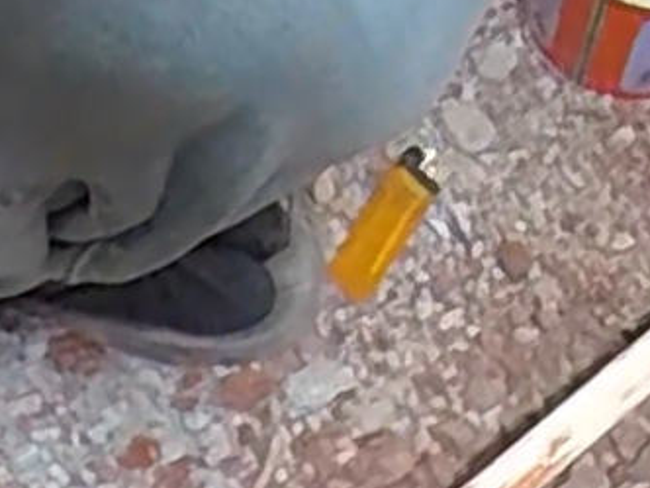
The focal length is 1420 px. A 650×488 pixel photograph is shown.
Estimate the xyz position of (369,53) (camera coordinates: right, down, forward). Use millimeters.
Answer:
(8, -32, 245)

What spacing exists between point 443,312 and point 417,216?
4.4cm

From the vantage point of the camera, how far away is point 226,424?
598 mm

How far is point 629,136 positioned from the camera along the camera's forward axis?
2.120 ft

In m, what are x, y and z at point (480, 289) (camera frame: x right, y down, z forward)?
(0.068, 0.020, 0.614)

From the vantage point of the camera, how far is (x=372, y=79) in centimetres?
25.2

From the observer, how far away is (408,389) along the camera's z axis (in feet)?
1.989

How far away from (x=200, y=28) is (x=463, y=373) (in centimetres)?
40.1

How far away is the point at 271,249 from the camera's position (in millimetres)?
619

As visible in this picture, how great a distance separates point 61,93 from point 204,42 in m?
0.026

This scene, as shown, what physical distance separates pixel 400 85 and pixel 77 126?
0.198 feet

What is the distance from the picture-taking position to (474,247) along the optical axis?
0.622 meters

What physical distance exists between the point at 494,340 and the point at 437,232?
5.6 centimetres

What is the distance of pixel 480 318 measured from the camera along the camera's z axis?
0.610 metres

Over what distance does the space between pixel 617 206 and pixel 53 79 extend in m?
0.438

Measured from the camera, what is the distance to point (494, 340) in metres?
0.606

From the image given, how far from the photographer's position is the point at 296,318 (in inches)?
24.12

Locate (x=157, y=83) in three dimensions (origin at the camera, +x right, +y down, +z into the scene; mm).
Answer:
(-27, -25, 228)
